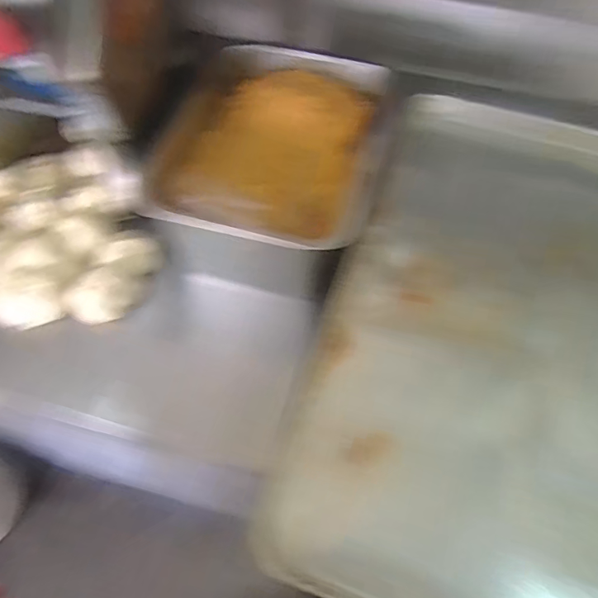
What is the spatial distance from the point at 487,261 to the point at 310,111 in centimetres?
32.0

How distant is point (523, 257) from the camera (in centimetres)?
53.7

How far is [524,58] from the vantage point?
2.573 ft

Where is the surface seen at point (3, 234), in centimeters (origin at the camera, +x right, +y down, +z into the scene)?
(-41.2, -9.1, 65.3)

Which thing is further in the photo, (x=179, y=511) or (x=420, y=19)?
(x=179, y=511)

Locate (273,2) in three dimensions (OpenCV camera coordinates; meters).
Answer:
(-0.045, -0.531, 0.839)

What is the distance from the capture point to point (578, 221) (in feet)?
1.816

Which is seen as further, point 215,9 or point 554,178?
point 215,9

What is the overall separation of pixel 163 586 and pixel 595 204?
4.010 ft

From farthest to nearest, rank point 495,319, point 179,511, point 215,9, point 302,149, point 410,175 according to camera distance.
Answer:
point 179,511 > point 215,9 > point 302,149 > point 410,175 > point 495,319

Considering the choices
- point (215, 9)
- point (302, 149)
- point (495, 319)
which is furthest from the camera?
point (215, 9)

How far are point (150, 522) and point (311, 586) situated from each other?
39.77 inches

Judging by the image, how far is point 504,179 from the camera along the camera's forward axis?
590 mm

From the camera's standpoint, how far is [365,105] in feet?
2.092

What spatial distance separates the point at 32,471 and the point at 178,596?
0.513 metres

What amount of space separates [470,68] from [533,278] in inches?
19.74

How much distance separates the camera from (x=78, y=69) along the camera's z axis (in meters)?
0.477

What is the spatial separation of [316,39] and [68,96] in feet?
1.770

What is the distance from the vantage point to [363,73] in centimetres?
64.1

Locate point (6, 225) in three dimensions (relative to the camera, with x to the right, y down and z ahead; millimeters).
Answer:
(-413, -104, 659)

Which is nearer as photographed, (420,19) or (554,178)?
(554,178)

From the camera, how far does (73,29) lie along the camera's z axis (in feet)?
1.495

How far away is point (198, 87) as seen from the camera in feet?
2.182
